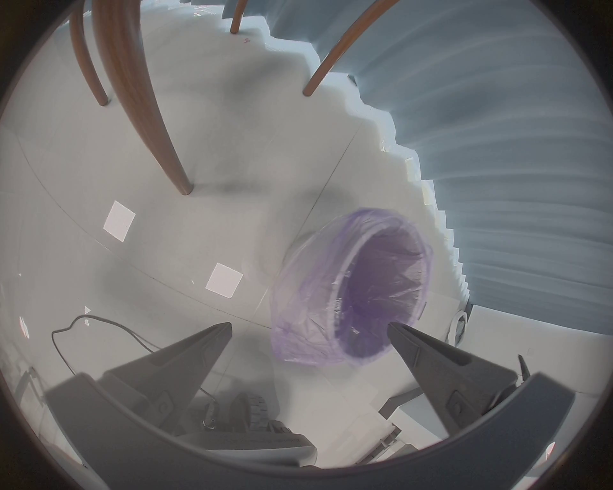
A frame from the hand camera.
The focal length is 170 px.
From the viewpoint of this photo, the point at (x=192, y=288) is 312 millimetres away.
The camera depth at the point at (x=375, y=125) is 502 millimetres.
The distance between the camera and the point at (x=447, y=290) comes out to 963 millimetres.
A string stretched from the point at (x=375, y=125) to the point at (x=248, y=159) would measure 490 millimetres.
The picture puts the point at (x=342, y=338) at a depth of 208 millimetres.
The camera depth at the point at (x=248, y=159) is 335 millimetres.
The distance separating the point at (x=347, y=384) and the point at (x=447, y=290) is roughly 984 millimetres.
